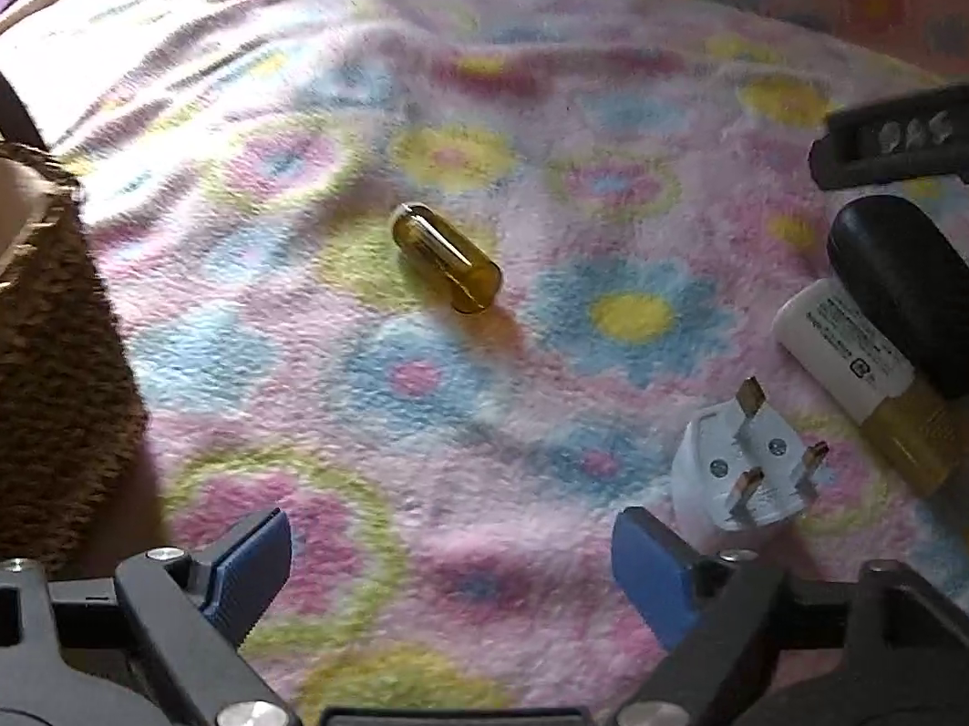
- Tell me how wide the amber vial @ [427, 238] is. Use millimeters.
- 20mm
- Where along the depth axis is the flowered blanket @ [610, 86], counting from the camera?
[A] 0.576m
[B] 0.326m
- [B]
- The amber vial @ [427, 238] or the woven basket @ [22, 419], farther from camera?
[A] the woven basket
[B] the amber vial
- [B]
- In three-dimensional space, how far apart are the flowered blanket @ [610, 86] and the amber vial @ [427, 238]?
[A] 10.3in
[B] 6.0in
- [B]
